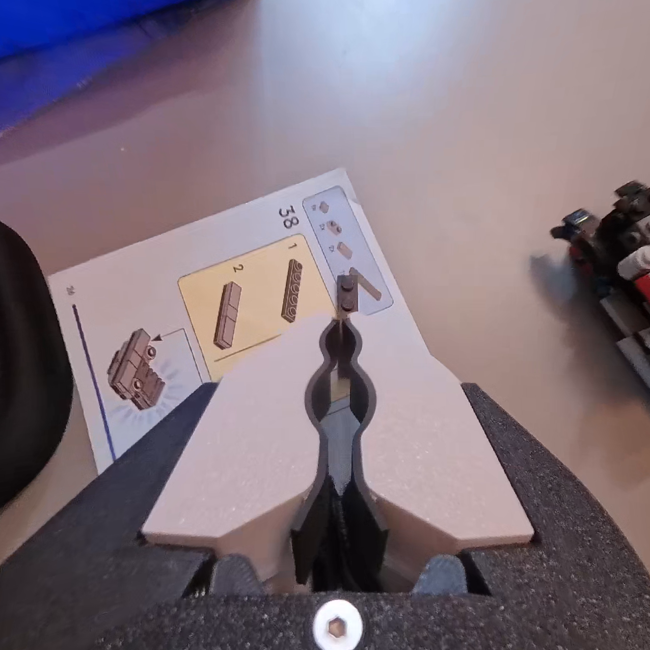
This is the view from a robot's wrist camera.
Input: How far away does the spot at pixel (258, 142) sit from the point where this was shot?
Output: around 0.183 m
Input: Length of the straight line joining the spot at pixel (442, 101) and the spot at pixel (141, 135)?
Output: around 0.133 m
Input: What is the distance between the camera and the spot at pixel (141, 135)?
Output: around 0.187 m
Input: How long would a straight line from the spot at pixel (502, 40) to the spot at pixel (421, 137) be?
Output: around 0.066 m
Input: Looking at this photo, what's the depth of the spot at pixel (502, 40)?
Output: around 0.192 m
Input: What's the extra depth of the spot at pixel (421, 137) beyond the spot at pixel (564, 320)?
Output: around 0.026 m
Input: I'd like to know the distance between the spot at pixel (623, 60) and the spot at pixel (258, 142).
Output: around 0.170 m
